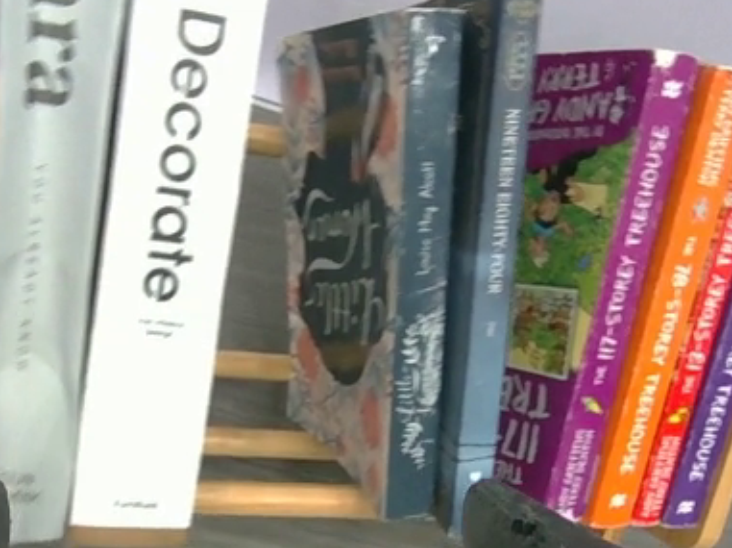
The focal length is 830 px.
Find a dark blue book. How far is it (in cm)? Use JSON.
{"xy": [369, 68], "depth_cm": 31.9}
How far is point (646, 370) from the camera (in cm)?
35.1
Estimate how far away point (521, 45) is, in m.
0.28
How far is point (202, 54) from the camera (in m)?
0.24
